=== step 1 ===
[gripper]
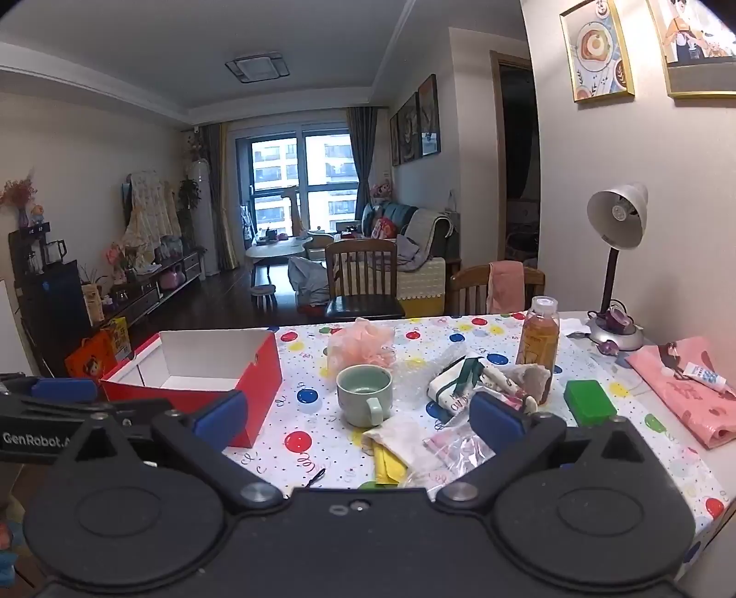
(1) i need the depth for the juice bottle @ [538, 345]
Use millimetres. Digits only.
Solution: 482
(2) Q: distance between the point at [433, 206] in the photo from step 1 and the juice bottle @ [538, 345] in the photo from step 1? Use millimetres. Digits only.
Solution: 2556
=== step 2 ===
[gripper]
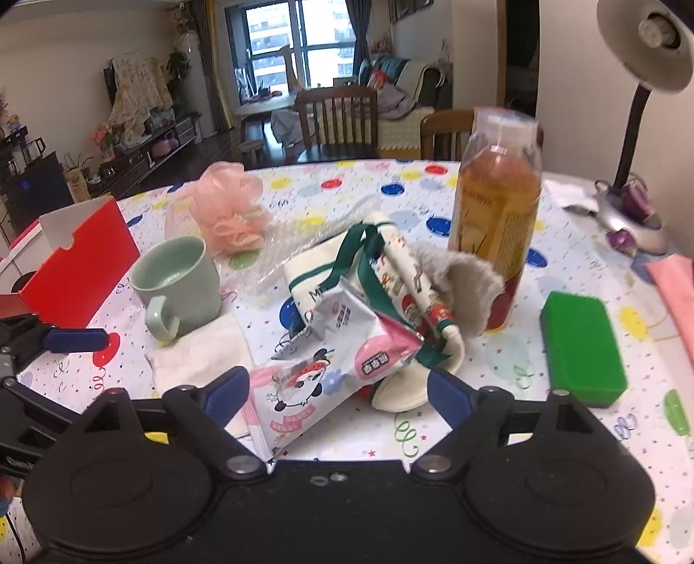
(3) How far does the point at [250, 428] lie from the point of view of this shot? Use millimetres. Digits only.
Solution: 221
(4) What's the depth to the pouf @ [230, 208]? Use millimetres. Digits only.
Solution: 360
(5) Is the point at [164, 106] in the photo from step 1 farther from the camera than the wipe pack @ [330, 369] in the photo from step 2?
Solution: Yes
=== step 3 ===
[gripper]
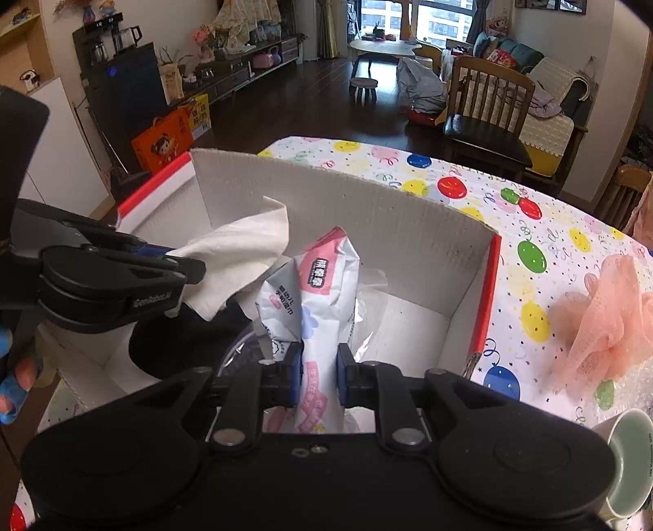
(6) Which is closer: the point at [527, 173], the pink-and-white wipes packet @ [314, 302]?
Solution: pink-and-white wipes packet @ [314, 302]
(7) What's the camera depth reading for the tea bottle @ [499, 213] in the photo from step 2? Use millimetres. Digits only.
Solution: 194
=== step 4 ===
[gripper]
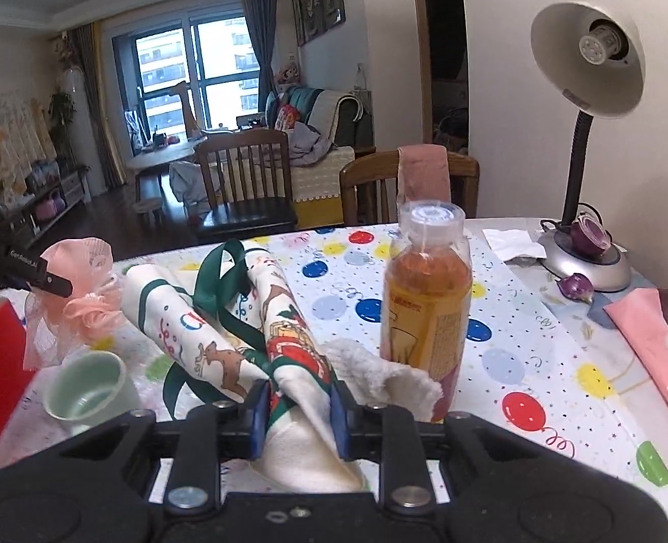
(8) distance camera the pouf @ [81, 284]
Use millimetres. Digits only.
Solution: 327
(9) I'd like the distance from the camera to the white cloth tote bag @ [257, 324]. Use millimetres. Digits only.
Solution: 177
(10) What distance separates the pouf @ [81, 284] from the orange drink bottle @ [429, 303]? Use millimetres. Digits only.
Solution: 330
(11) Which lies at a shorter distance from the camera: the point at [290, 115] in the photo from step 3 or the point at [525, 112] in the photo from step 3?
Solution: point at [525, 112] in the photo from step 3
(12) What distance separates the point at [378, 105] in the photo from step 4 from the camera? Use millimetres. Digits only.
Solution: 1945
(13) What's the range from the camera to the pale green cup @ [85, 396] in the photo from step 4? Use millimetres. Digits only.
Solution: 298
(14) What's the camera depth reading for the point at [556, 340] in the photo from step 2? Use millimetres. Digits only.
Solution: 224
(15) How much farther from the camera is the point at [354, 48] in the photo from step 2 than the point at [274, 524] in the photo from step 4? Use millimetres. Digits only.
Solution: 3663
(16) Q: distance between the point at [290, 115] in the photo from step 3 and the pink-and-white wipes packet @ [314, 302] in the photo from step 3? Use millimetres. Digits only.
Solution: 2534
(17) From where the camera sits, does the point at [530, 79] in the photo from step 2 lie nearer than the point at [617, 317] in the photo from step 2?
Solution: No
